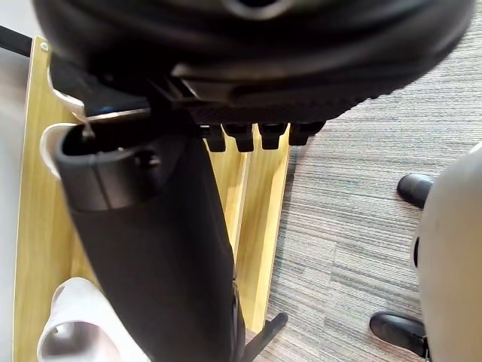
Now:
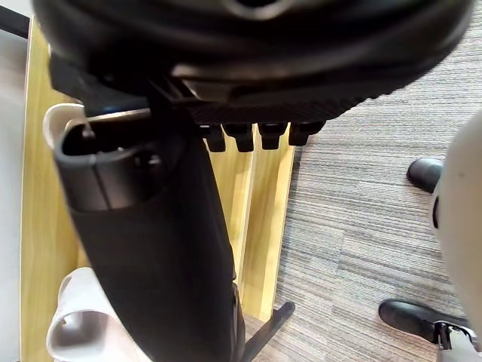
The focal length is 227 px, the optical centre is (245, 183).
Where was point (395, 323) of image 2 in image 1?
[385, 337]
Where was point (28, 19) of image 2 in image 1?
[31, 40]
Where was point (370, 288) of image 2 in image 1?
[361, 301]
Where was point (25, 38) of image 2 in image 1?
[28, 56]
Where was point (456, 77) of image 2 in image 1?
[445, 96]
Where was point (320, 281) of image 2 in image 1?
[313, 293]
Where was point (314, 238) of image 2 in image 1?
[307, 250]
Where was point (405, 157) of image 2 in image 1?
[395, 173]
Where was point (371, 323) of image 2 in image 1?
[362, 335]
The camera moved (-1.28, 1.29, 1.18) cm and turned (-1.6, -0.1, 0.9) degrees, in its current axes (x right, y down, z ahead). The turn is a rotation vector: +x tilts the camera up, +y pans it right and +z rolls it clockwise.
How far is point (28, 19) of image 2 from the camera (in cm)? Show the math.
In image 1: (31, 40)
Lens distortion: too large to triangulate
Depth by eye ≈ 29.1 cm
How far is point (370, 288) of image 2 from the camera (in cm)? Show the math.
In image 1: (361, 301)
Lens distortion: small
Corrected for the turn = (361, 301) rotated by (1.6, 0.1, -0.9) degrees = (362, 291)
Disparity in x = 362 - 370 = -8 px, too small to triangulate
Depth by eye ≈ 54.6 cm
